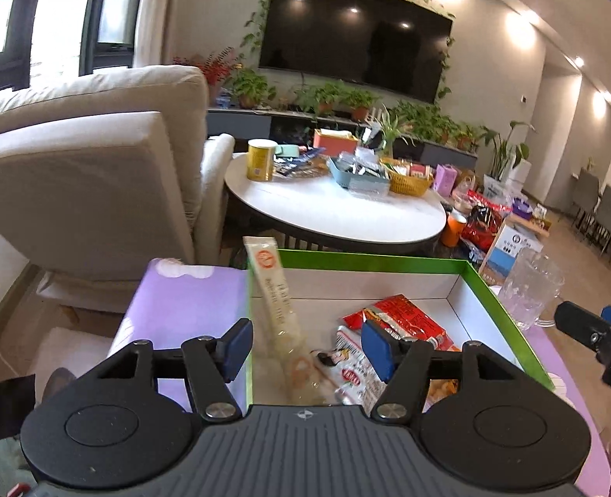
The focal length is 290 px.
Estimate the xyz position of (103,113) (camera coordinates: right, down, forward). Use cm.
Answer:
(-31.9, -21.7, 34.5)

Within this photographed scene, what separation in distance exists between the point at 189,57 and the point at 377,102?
1.635 metres

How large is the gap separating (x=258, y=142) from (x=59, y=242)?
0.621 metres

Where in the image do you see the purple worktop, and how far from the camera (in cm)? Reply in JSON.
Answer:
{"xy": [181, 304], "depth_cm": 29.5}

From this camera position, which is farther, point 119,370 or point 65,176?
point 65,176

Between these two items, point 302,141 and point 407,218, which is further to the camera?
point 302,141

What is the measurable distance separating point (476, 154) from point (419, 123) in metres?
0.742

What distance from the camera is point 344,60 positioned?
2024 mm

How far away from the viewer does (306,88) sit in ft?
7.073

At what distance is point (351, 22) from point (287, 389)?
2544mm

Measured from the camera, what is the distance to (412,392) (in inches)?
2.56

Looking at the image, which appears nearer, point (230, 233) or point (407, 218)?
point (407, 218)

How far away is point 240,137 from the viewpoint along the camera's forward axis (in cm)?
212.5

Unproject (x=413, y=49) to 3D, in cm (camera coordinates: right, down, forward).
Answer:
(93.0, -172.7, 197.8)

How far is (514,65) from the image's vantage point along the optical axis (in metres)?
2.042

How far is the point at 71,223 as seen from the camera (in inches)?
16.94

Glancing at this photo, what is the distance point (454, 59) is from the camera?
2.035m

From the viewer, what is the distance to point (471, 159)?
8.039 feet
